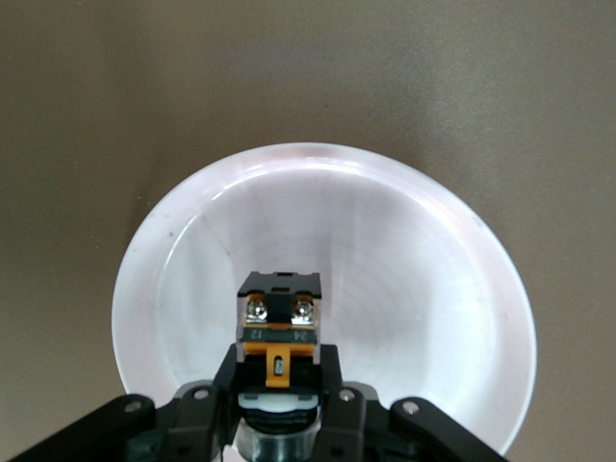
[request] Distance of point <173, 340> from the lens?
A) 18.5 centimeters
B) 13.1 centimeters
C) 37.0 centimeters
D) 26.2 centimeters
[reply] A
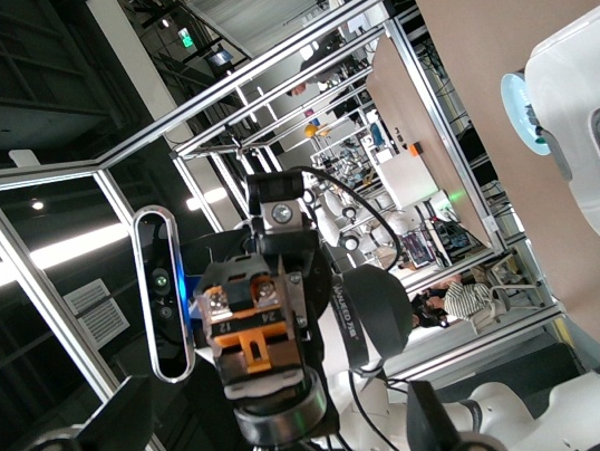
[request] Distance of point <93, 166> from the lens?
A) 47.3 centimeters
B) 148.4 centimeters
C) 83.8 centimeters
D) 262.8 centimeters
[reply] B
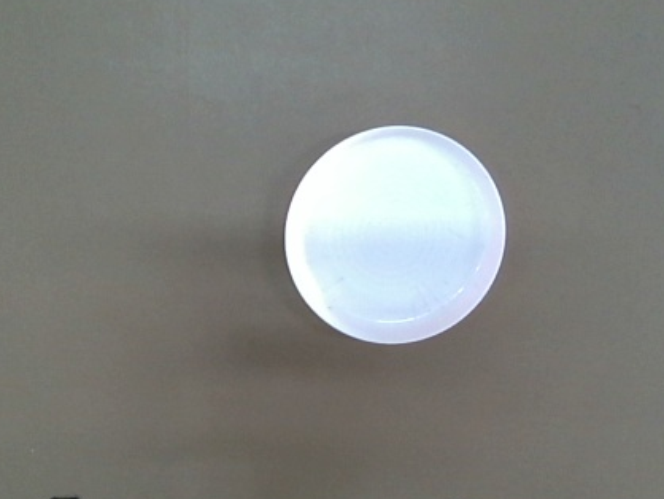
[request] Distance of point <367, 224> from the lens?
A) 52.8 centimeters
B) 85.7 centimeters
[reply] A
